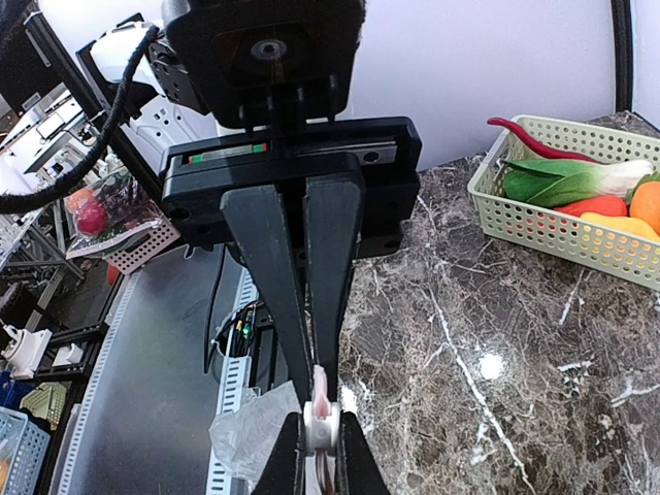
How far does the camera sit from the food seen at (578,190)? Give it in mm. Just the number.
371

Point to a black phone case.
Not in view.

